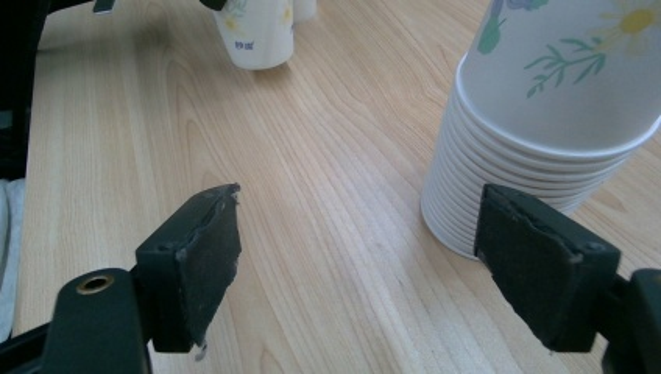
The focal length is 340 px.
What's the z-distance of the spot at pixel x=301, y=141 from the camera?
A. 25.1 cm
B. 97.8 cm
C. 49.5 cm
A
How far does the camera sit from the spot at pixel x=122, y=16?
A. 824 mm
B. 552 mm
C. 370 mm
C
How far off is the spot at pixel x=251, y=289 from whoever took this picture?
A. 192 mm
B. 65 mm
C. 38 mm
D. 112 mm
A
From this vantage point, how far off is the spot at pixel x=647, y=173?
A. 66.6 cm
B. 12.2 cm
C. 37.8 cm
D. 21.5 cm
D
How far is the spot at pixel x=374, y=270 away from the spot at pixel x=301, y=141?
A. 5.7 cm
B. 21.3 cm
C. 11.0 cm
C
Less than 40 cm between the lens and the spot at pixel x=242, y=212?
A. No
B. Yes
B
